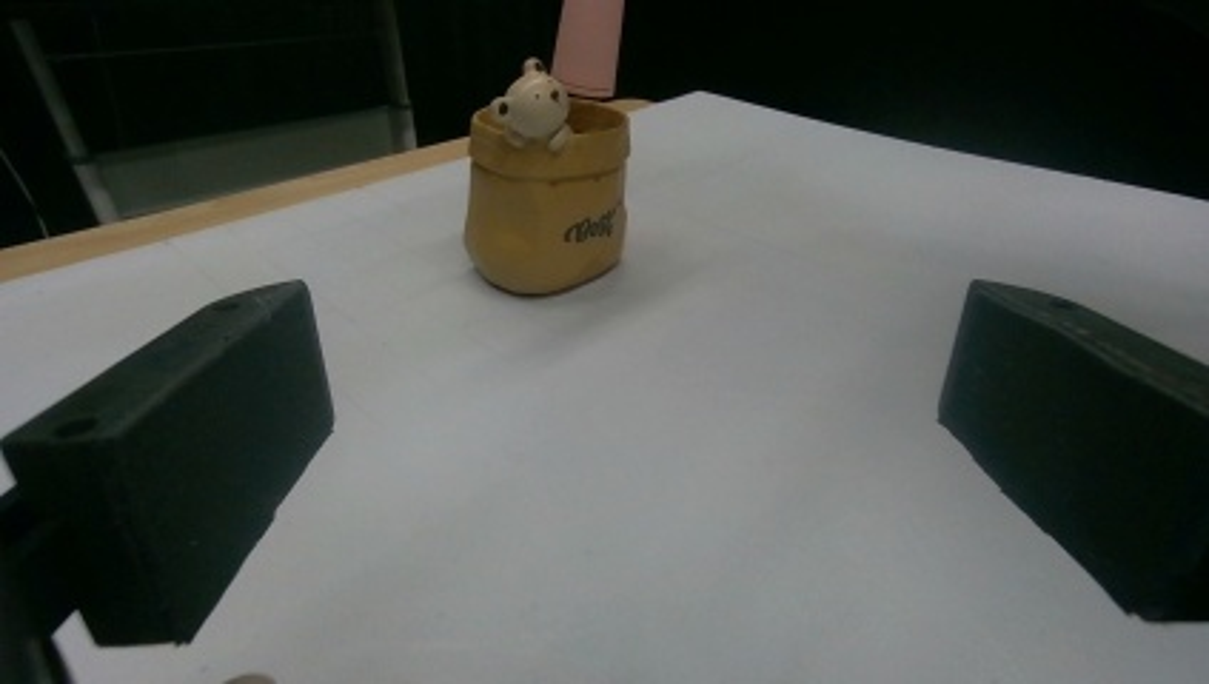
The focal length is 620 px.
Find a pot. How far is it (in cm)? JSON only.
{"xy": [551, 200], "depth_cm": 28.2}
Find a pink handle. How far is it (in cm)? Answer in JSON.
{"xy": [583, 38], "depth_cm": 28.9}
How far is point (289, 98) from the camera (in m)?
1.593
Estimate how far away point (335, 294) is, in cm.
30.6
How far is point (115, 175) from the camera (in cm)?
139.0
